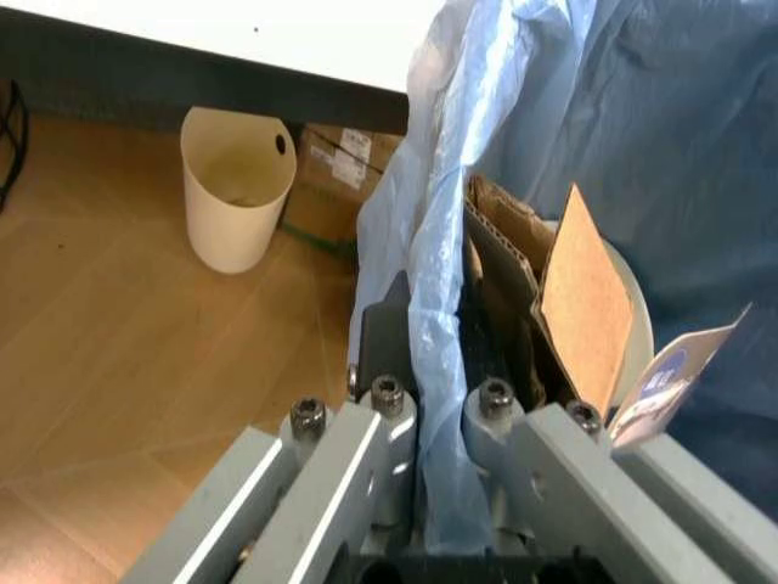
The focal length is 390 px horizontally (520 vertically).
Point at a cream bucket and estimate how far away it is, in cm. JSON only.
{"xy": [236, 184], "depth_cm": 97.4}
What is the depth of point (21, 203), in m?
0.81
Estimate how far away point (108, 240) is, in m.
0.86
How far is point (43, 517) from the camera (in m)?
0.67
